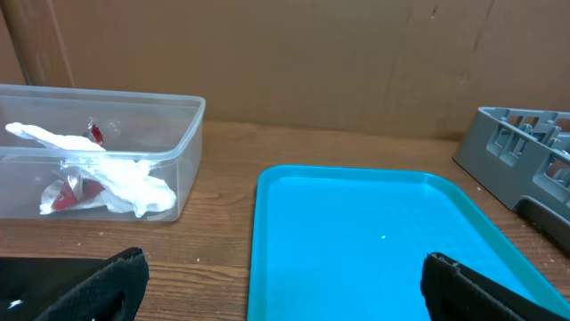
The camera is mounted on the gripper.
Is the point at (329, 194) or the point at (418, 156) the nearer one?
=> the point at (329, 194)
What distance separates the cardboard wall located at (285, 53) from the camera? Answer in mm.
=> 544 millimeters
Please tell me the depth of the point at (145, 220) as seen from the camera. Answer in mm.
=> 336 millimeters
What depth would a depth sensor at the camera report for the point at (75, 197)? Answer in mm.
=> 324 millimeters
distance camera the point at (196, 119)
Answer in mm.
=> 357 millimeters
